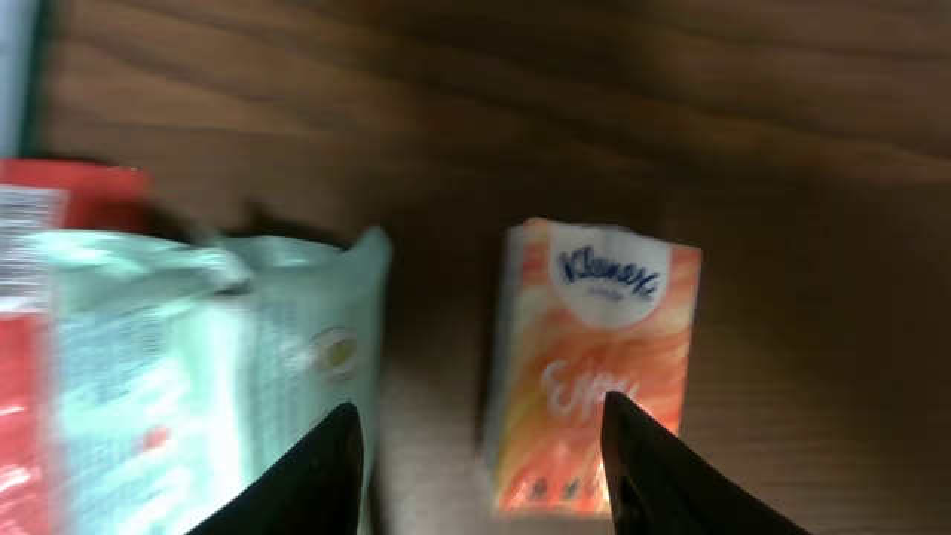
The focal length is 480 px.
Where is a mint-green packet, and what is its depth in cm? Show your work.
Pixel: (216, 336)
Edges: (50, 382), (378, 381)
Size in pixels = sqrt((378 - 50)^2 + (382 - 381)^2) = 328 px
Real size: about 7.4 cm
Distance = focal length * real size / size in pixels = 480 * 7.4 / 328 = 10.8 cm
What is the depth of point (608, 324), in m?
0.124
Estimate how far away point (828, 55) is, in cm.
17.0
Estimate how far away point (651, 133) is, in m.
0.159
